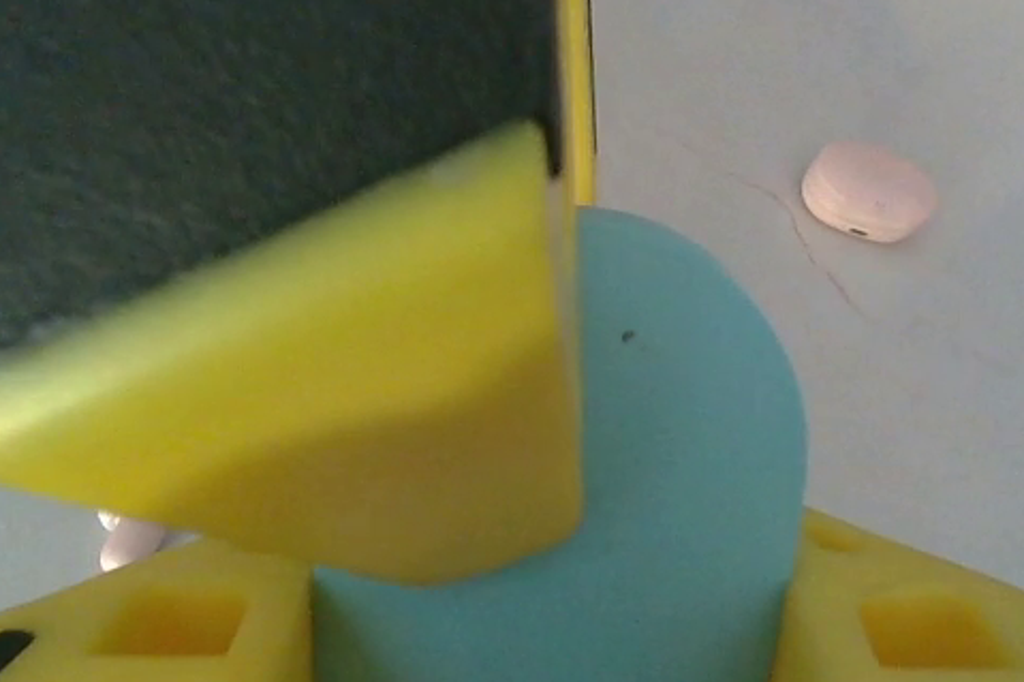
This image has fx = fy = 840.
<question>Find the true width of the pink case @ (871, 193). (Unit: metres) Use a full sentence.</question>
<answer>For the pink case @ (871, 193), the width is 0.058 m.</answer>
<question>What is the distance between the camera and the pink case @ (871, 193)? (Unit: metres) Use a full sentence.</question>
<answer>From the viewpoint of this photo, the pink case @ (871, 193) is 0.384 m away.</answer>
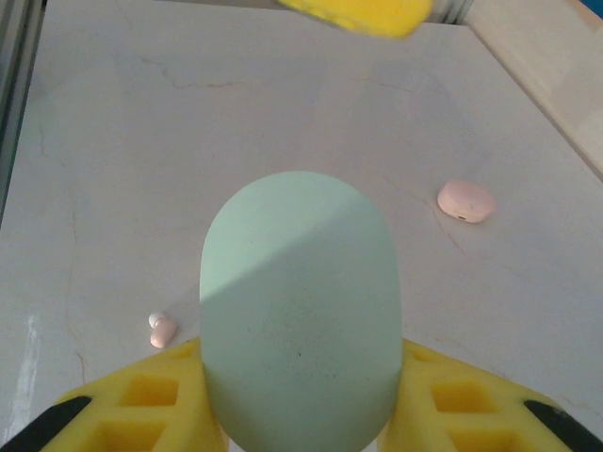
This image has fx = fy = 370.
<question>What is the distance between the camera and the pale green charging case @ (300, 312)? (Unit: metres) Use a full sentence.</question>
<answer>From the viewpoint of this photo, the pale green charging case @ (300, 312) is 0.071 m away.</answer>
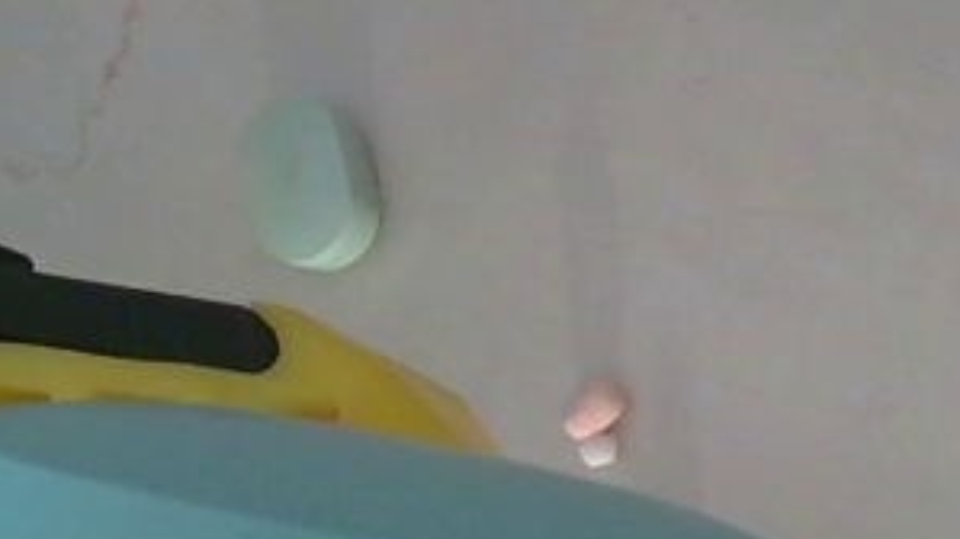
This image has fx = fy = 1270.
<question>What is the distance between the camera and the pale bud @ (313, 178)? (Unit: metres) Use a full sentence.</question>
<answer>From the viewpoint of this photo, the pale bud @ (313, 178) is 0.419 m away.</answer>
